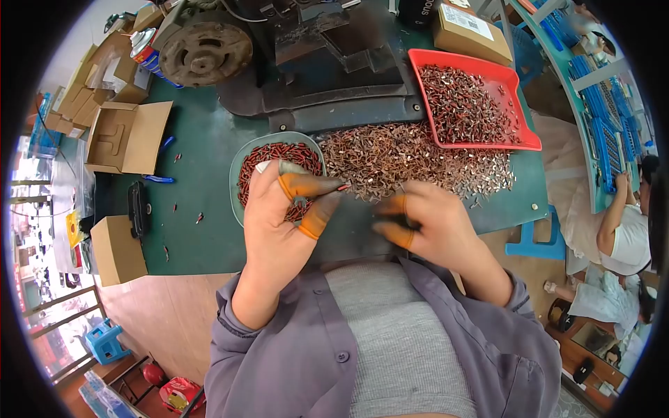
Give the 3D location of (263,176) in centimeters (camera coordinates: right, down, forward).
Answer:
(-6.5, -3.8, 17.4)

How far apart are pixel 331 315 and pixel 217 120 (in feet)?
1.09

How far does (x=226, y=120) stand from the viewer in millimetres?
280

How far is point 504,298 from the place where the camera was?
22.3 cm

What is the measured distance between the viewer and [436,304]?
0.20 m

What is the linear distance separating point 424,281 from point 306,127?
24.8 centimetres

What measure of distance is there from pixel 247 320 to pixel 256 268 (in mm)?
94

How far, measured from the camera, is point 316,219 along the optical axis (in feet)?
0.60

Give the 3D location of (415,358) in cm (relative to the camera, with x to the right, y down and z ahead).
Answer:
(6.6, 11.9, 15.0)

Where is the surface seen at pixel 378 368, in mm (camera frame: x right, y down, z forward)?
(34, 126, 150)

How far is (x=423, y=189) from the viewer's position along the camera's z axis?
20.8 centimetres

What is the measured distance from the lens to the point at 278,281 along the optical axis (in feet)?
0.63

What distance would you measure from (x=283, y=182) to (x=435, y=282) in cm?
19.6

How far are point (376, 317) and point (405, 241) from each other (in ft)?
0.28

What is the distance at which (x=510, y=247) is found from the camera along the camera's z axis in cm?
99.0

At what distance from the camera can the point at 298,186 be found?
0.539ft

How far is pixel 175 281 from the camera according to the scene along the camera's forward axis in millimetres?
1054
